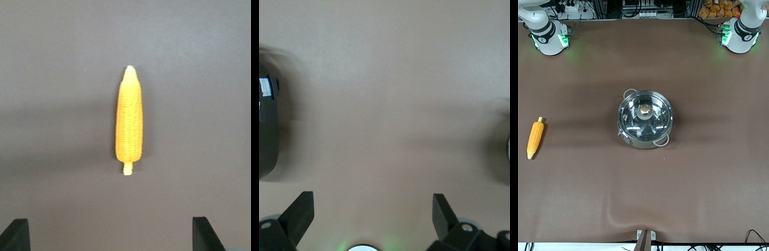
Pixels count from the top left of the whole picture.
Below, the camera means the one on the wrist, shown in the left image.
Q: I need the width of the corn at pixel [129, 119]. I need it in centimeters. A rough figure will do. Answer in JSON.
A: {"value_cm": 5}
Q: From end to end, how long is the corn at pixel [129, 119]? I need it in centimeters. A rough figure will do. Answer in JSON.
A: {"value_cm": 21}
Q: Give me the range from the camera to the corn at pixel [129, 119]. I need it in centimeters. A rough figure will do. Answer in JSON.
A: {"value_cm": 51}
